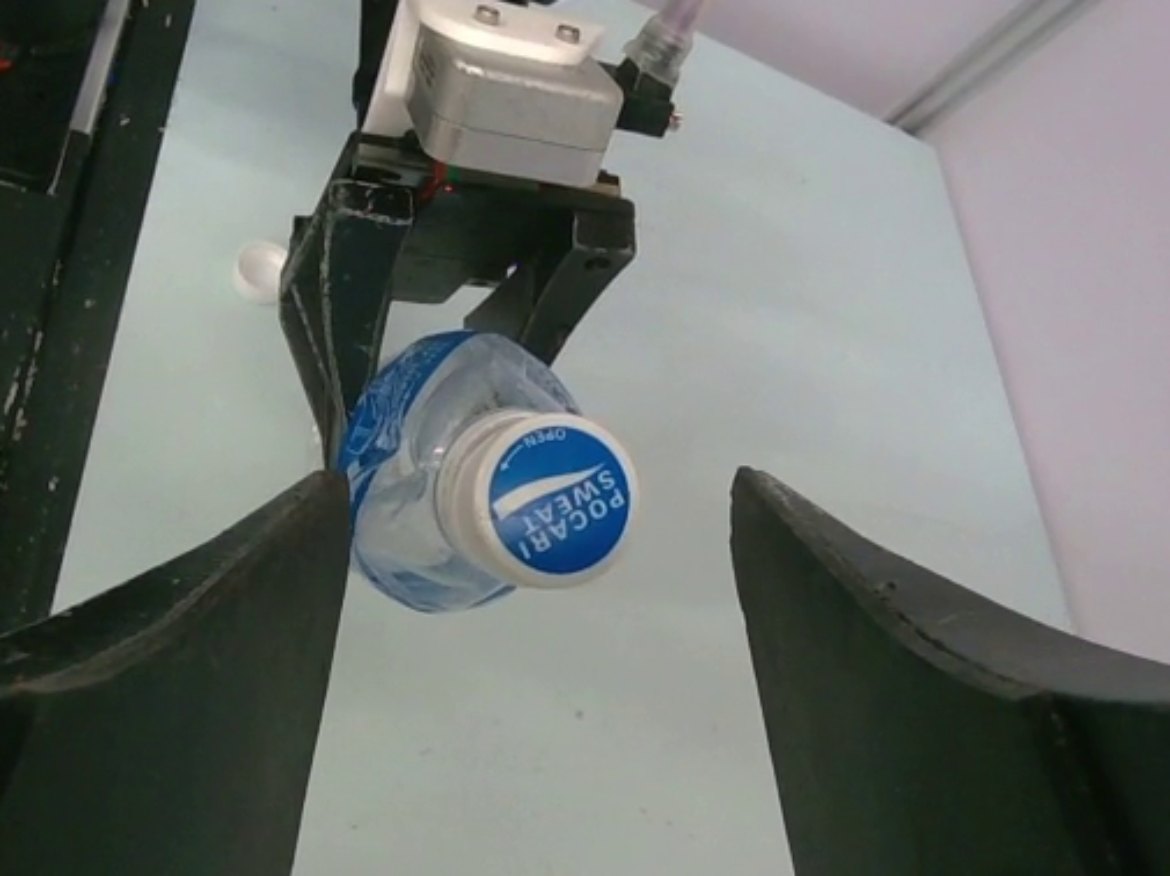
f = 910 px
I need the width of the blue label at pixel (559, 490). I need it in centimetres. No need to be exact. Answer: 2
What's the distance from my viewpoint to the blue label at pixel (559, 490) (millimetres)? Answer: 149
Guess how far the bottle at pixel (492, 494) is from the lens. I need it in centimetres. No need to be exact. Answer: 15
